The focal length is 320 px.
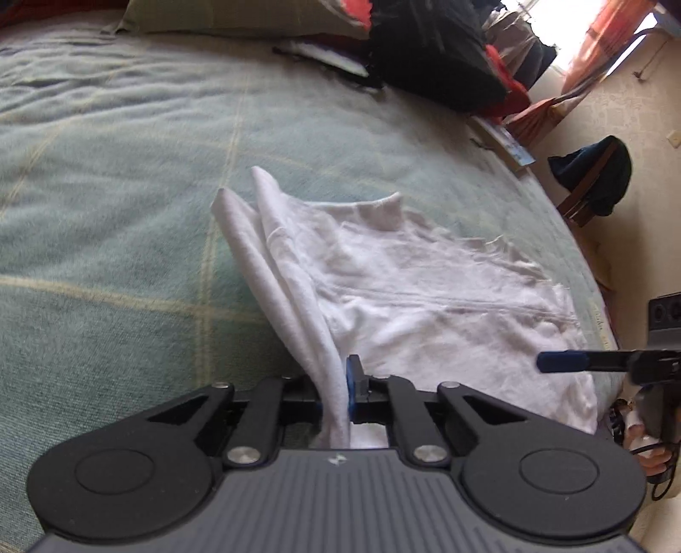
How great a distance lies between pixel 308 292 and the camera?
0.442ft

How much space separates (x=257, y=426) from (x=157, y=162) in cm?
20.7

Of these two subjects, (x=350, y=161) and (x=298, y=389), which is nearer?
(x=298, y=389)

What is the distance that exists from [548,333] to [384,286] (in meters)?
0.237

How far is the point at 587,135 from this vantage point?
4.276 ft

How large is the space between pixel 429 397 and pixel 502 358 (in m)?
0.187

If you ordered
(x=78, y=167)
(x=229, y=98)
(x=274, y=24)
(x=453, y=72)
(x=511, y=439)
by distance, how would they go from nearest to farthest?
(x=511, y=439) → (x=78, y=167) → (x=229, y=98) → (x=274, y=24) → (x=453, y=72)

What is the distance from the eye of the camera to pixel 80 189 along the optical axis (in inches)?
5.91

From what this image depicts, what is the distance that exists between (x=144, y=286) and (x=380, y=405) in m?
0.132

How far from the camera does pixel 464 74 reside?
1.632ft

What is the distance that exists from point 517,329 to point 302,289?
0.232m

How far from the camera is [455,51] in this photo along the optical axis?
45.3 cm

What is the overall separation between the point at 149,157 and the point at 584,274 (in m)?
0.838

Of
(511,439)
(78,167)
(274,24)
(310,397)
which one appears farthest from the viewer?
(274,24)

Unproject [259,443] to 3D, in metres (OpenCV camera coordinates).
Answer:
(-0.017, 0.035, 0.063)

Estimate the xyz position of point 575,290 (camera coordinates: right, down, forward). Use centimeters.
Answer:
(45.5, 0.7, 47.8)

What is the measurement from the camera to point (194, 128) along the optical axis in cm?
22.9

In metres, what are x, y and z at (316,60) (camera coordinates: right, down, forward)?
(-0.034, -0.379, 0.432)

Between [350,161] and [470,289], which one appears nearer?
[470,289]

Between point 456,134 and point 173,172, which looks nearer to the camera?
point 173,172

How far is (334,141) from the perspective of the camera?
311 millimetres

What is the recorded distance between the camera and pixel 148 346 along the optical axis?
13.3 centimetres

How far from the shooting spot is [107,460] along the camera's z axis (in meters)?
0.047
